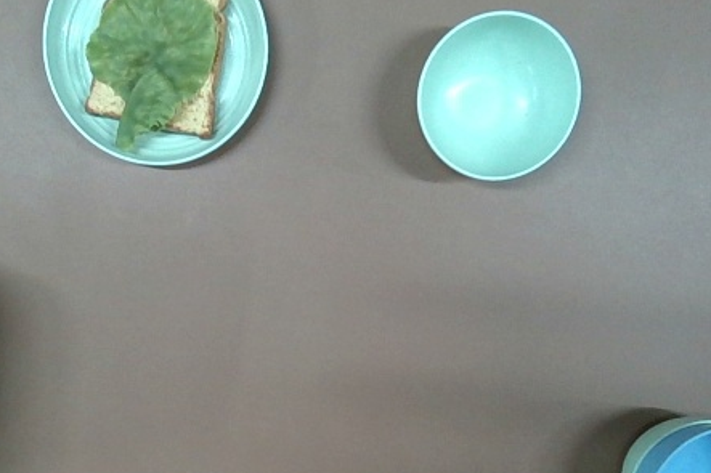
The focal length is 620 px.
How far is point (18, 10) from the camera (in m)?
0.56
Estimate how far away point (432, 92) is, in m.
0.54
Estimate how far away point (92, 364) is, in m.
0.63
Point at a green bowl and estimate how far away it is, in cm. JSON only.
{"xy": [498, 84], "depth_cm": 55.0}
